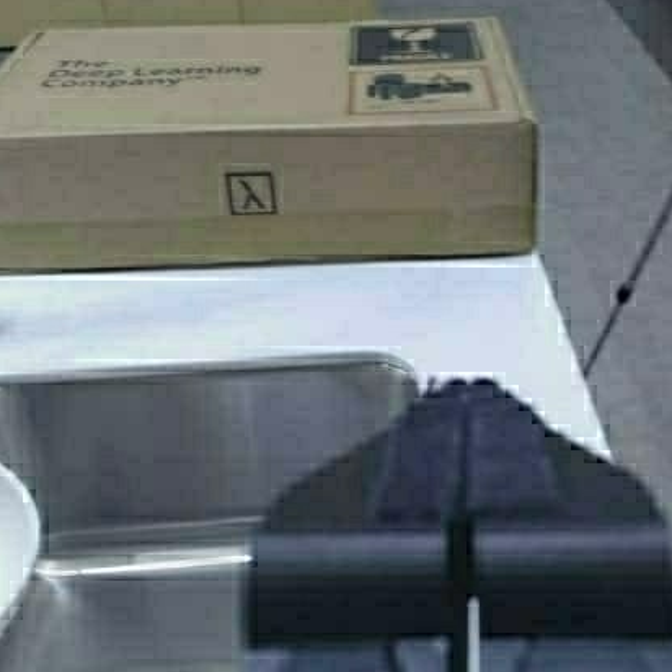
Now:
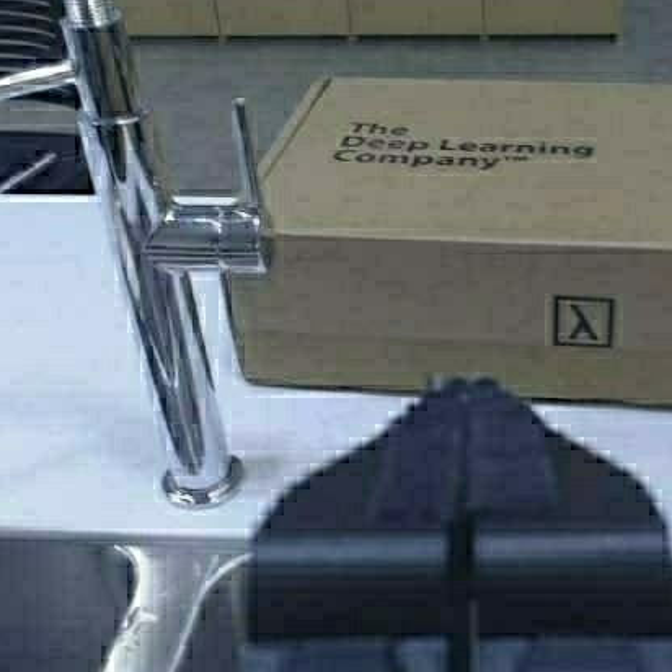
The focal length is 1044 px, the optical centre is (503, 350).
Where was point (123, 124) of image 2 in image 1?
out of view
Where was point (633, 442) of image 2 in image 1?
[298, 284]
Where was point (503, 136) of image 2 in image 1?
[187, 63]
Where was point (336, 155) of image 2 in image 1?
[44, 83]
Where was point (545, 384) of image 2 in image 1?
[228, 250]
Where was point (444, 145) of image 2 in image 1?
[137, 72]
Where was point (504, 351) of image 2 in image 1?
[191, 224]
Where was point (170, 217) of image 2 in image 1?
out of view
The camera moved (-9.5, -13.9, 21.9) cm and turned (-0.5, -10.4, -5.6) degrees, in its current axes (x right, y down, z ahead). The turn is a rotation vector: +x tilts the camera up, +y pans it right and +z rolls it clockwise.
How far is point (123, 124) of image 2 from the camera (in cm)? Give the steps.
Same point in image 1: out of view, so can't triangulate
Depth ≈ 53.4 cm
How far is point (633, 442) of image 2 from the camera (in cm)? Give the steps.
Same point in image 1: (298, 284)
Lens distortion: small
With the camera's turn undone = (298, 284) rotated by (0.5, 10.4, 5.6) degrees = (497, 266)
Parallax in y = 266 - 442 = -176 px
Pixels from centre = 266 - 350 = -84 px
Depth = (focal length * move down - pixels from centre * move ahead) / parallax = (1044 * (-13.9) - (-84) * 21.9) / (-176) = (-14511.6 - (-1839.6)) / (-176) = -12672 / (-176) = 72.0 cm
